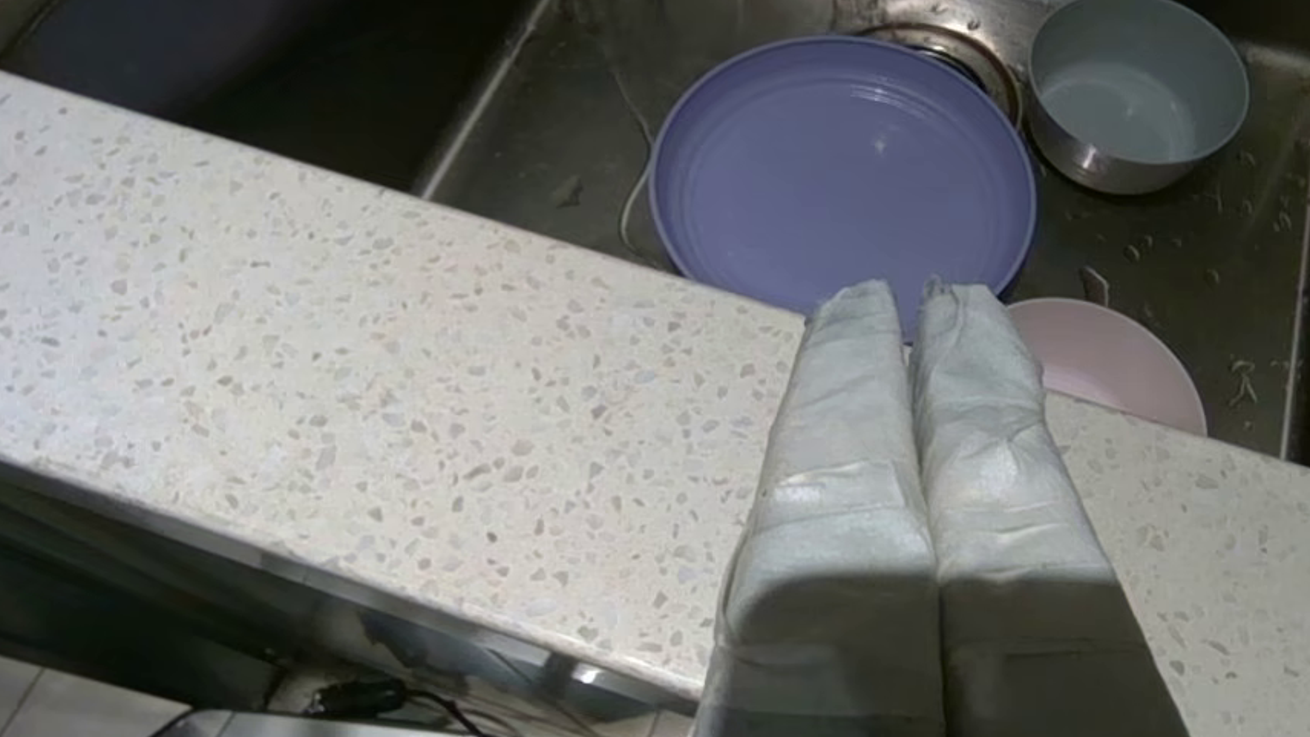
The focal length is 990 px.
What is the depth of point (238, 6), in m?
0.370
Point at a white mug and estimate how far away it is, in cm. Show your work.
Position in the image: (1134, 91)
Edges: (1026, 87), (1251, 100)
Apparent span = √((1251 − 1026)² + (100 − 87)²) = 225 px
True span ≈ 11.9 cm
Depth = focal length × true span ÷ apparent span = 990 × 11.9 ÷ 225 = 52.4 cm
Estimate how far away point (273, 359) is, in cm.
23.5
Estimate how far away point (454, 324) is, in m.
0.241
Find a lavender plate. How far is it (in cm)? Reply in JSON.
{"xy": [844, 172], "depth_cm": 52.7}
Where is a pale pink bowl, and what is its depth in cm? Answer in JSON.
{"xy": [1125, 360], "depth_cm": 45.6}
